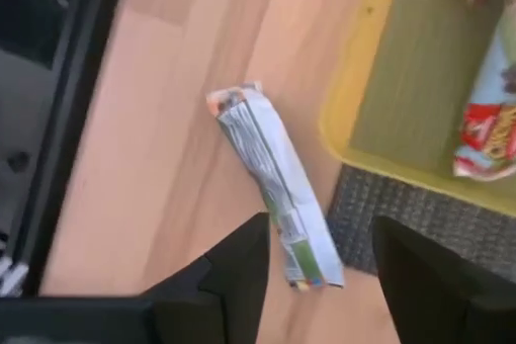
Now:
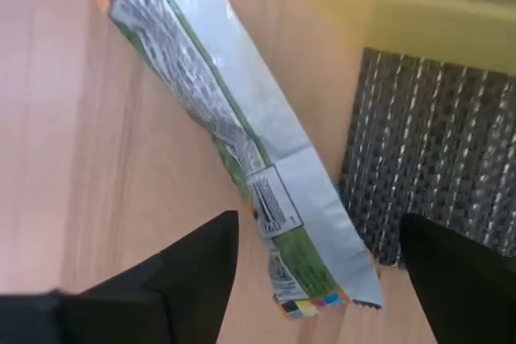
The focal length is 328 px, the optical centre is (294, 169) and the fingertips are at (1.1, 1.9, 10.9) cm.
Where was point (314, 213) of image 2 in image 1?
[314, 233]
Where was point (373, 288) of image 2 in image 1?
[340, 277]
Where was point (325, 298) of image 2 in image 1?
[313, 281]
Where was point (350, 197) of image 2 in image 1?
[332, 228]
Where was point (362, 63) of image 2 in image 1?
[341, 168]
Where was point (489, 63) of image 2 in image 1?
[404, 181]
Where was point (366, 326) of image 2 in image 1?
[334, 298]
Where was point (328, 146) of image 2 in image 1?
[323, 200]
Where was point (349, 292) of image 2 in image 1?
[326, 278]
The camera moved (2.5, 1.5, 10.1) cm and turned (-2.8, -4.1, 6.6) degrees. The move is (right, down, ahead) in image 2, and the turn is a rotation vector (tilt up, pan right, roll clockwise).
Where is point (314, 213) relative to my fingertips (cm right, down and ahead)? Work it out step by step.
Same point in image 1: (314, 233)
Lens distortion: small
Without the rotation = (314, 233) rotated by (2.8, 4.1, -6.6) degrees = (344, 213)
Disparity in x = 344 - 314 = 30 px
Pixels from centre = 344 - 294 = 50 px
Depth = (focal length × move right - pixels from centre × move ahead) / disparity = (328 × 2.5 - 50 × 10.1) / 30 = (820 - 505) / 30 = 315 / 30 = 10.5 cm
Right of the camera = (x - centre x) × depth / focal length = (314 - 294) × 10.5 / 328 = 0.6 cm
Down from the camera = (y - centre y) × depth / focal length = (213 - 169) × 10.5 / 328 = 1.4 cm
From the fingertips = (right, down, depth) - fingertips = (0.6, 1.4, 10.5) - (1.1, 1.9, 10.9) = (-0.5, -0.5, -0.4) cm
Between the fingers? yes
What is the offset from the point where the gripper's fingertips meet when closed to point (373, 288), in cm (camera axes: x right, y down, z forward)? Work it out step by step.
Same point in image 1: (340, 277)
Lens distortion: small
Without the rotation = (340, 277) rotated by (2.8, 4.1, -6.6) degrees = (375, 254)
Disparity in y = 254 - 288 = -34 px
Pixels from centre = 254 - 169 = 85 px
Depth = (focal length × move down - pixels from centre × move ahead) / disparity = (328 × 1.5 - 85 × 10.1) / (-34) = (492 - 858.5) / (-34) = -366.5 / (-34) = 10.8 cm
Right of the camera = (x - centre x) × depth / focal length = (373 - 294) × 10.8 / 328 = 2.6 cm
Down from the camera = (y - centre y) × depth / focal length = (288 - 169) × 10.8 / 328 = 3.9 cm
From the fingertips = (right, down, depth) - fingertips = (2.6, 3.9, 10.8) - (1.1, 1.9, 10.9) = (1.5, 2.0, -0.1) cm
Between the fingers? no
